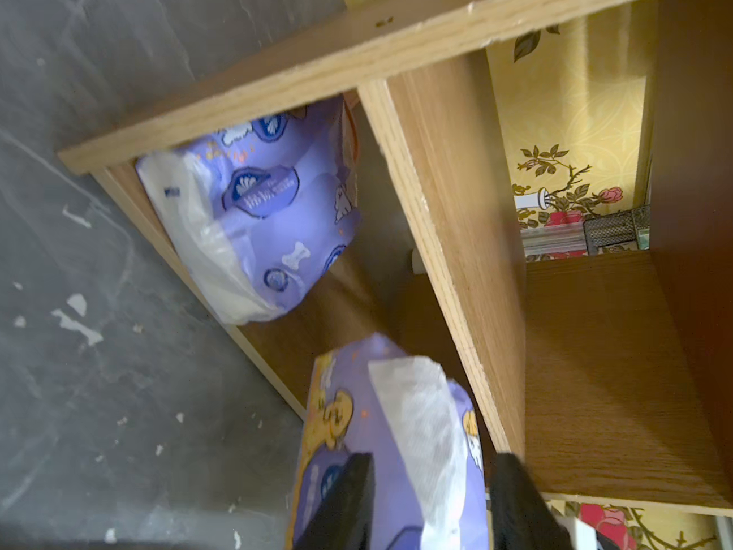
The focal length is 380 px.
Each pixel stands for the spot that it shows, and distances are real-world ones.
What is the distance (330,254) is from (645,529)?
0.63 metres

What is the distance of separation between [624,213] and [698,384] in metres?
0.53

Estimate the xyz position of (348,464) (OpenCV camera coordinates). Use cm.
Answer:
(-0.3, 4.0, 9.0)

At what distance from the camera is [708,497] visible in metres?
0.23

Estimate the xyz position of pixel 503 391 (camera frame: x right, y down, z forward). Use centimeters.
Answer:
(9.6, 7.6, 25.5)

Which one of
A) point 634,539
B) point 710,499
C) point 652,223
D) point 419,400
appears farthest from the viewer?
point 634,539

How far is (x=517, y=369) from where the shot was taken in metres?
0.32

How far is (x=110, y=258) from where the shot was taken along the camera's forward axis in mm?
223

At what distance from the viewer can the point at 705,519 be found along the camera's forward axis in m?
0.49

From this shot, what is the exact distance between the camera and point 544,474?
28.8cm

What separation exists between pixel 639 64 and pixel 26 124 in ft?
2.12

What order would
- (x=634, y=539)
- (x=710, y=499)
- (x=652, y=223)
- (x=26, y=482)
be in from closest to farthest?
(x=26, y=482)
(x=710, y=499)
(x=652, y=223)
(x=634, y=539)

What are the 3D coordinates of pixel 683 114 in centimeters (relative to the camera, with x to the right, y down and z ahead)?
(23.2, -11.0, 24.0)

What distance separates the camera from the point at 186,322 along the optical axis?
0.842 feet

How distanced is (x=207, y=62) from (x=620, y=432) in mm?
410

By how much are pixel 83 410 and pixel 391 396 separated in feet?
0.49

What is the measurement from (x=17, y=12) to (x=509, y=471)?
270 millimetres

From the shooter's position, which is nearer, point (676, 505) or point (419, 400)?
point (419, 400)

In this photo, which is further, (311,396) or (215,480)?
(215,480)

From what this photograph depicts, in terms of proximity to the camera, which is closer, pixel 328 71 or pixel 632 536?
pixel 328 71

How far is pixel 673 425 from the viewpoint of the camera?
0.27m

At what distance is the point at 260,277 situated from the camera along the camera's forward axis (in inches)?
8.83

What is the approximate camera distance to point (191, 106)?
0.16 meters
